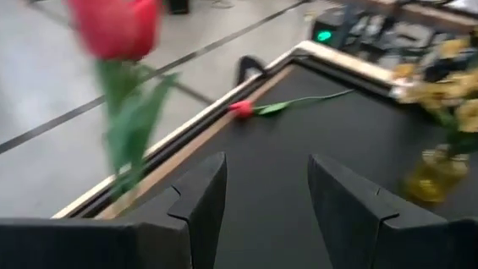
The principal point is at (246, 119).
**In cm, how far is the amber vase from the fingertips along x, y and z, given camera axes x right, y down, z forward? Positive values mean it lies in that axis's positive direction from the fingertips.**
(30.1, 6.5, 32.3)

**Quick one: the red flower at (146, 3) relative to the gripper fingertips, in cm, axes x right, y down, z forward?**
(-7.7, -9.7, 7.6)

